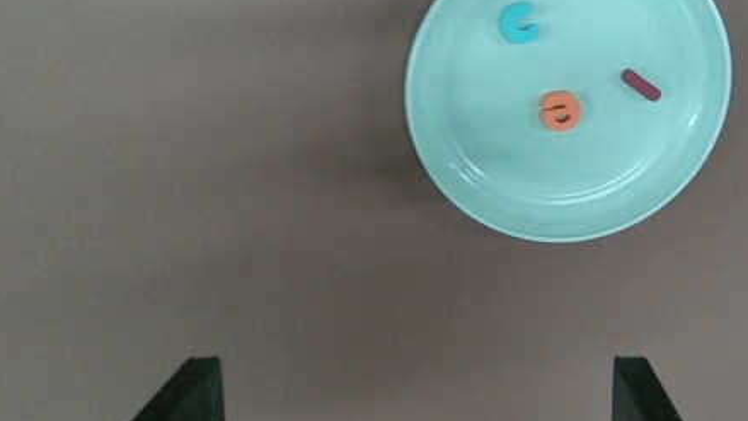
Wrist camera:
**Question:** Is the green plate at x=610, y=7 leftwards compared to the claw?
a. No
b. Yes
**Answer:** a.

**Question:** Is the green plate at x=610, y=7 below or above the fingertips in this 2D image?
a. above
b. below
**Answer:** a.

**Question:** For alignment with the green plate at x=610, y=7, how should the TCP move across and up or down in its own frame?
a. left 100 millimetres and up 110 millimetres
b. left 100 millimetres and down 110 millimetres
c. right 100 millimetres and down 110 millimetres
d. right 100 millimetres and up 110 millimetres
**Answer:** d.

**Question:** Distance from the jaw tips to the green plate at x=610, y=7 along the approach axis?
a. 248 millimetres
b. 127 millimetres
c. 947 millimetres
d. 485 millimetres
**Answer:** a.

